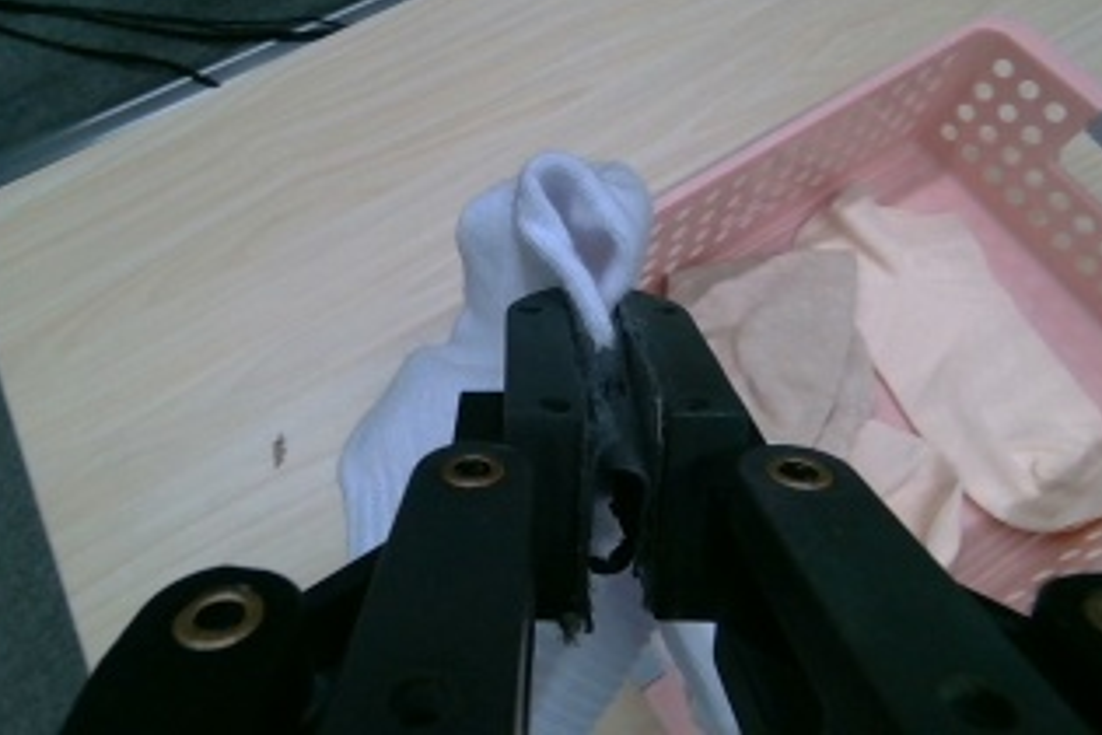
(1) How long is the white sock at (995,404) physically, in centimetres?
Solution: Looks like 17.6 cm.
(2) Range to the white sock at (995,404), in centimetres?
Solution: About 34.8 cm.
